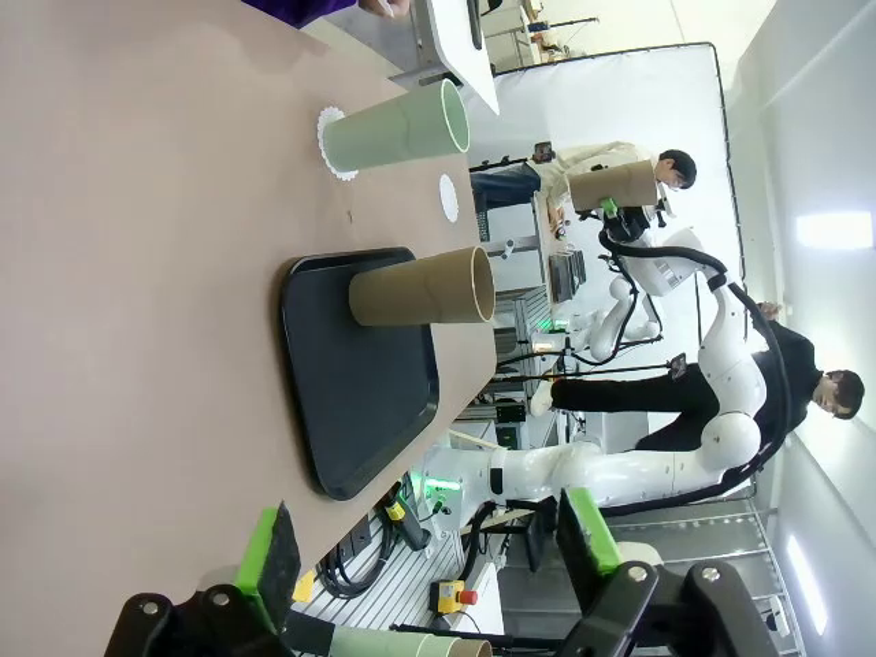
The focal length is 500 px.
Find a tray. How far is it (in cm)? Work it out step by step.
Pixel: (362, 398)
Edge pixels: (341, 253), (379, 473)
Apparent size = √((379 − 341)² + (473 − 253)²) = 223 px
Real size ≈ 26.5 cm
Depth = focal length × real size / apparent size = 500 × 26.5 / 223 = 59.4 cm
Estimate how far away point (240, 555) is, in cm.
37.3
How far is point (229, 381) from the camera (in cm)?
39.1
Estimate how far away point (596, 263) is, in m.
3.335
